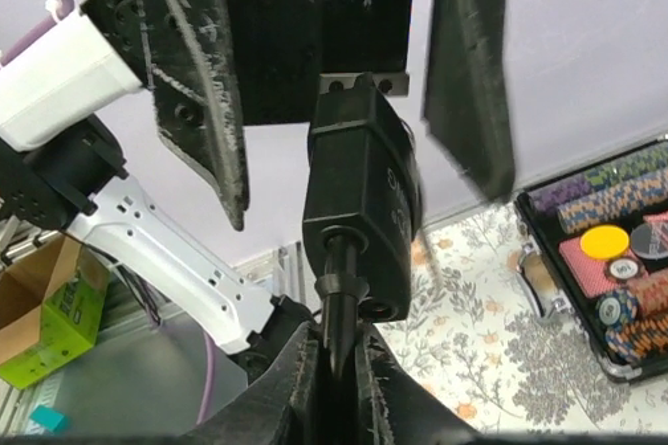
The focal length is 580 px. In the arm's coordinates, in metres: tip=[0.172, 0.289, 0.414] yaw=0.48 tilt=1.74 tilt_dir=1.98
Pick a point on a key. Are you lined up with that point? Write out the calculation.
Key: pixel (339, 301)
Going straight down, the gripper lands at: (337, 331)
Error right in the image ≈ 0.006 m
Error up in the image ≈ -0.004 m
Image right, in the arm's axes = (cos(yaw), sin(yaw)) = (cos(0.48), sin(0.48)) = (0.887, 0.462)
Image up, in the arm's axes = (-sin(yaw), cos(yaw)) = (-0.462, 0.887)
Move = error right · image right + error up · image up = 0.006 · (0.887, 0.462) + (-0.004) · (-0.462, 0.887) = (0.007, -0.001) m
New position = tip + move = (0.172, 0.289) + (0.007, -0.001) = (0.179, 0.288) m
Length of the move = √(0.007² + (-0.001)²) = 0.007 m
Lined up (within 0.02 m)? 0.007 < 0.02, so yes
